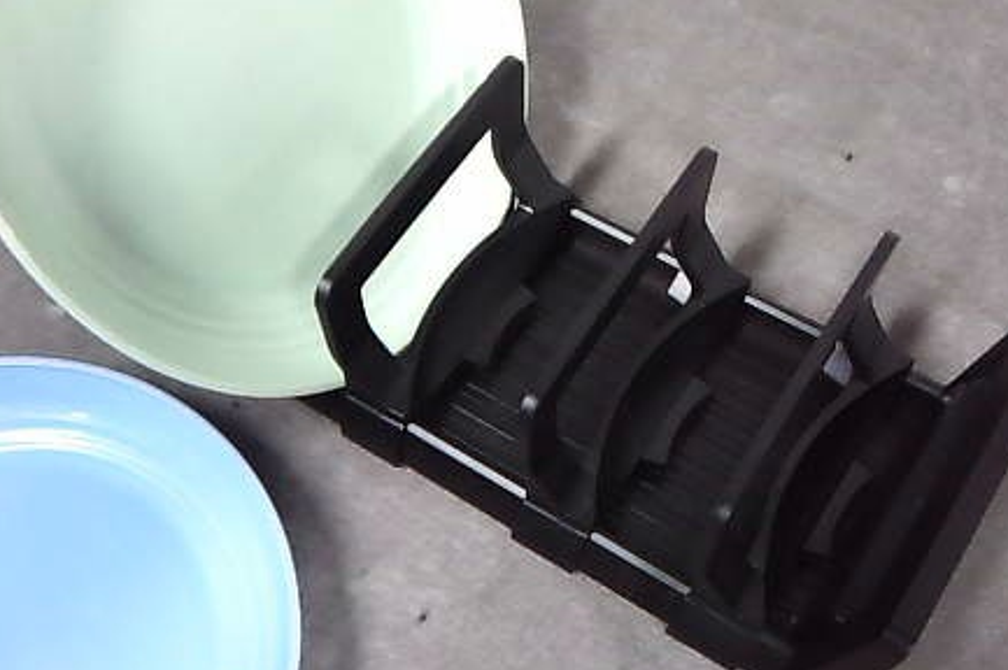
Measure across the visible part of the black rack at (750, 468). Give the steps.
True size ≈ 17.8 cm
Edge pixels: (380, 206), (976, 523)
Size in pixels = sqrt((976 - 380)^2 + (523 - 206)^2) = 675 px
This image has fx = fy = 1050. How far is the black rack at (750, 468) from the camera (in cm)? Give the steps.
Depth = focal length * true size / size in pixels = 1050 * 17.8 / 675 = 27.7 cm
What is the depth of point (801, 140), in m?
0.401
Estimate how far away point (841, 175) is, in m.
0.394
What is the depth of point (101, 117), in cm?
30.0
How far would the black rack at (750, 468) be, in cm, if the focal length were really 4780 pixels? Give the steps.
Depth = focal length * true size / size in pixels = 4780 * 17.8 / 675 = 126.1 cm
